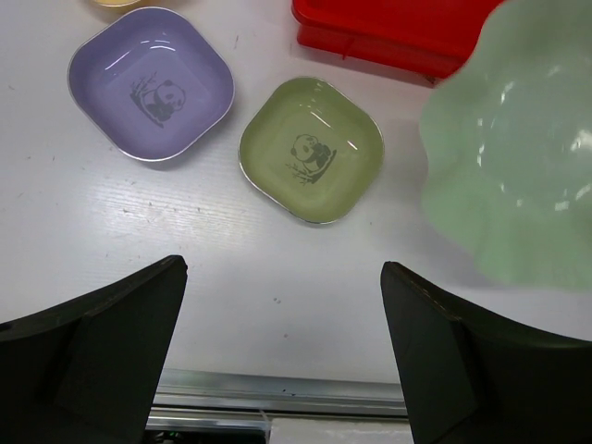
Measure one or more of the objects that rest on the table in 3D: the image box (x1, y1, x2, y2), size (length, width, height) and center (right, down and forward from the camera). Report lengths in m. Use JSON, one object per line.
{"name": "purple square bowl", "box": [68, 7, 235, 161], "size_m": [0.141, 0.137, 0.027], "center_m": [-0.150, -0.144, 0.384]}
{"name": "green square bowl", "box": [240, 78, 384, 224], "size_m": [0.146, 0.140, 0.020], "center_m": [0.020, -0.080, 0.414]}

